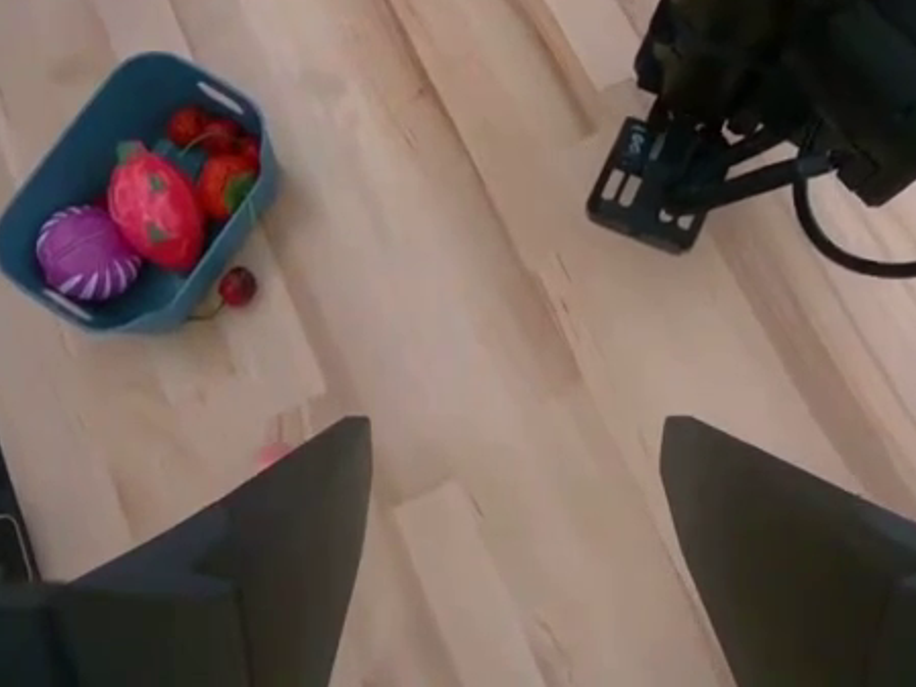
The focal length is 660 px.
Which direction, right or left as seen in the image, should the red berry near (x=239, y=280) be nudged to get it closer to the magenta-purple ball?
[A] left [B] right
A
Suppose someone at the camera is told the magenta-purple ball is leftward of the red berry. Were they told the truth?
[A] yes [B] no
A
